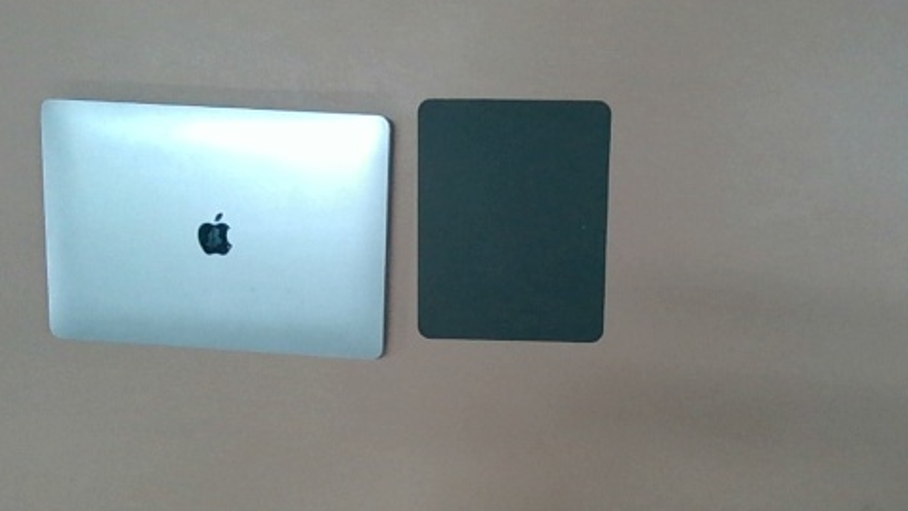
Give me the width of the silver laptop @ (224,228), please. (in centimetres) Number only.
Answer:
20.9
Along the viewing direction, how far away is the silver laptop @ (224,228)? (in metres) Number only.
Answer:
0.636
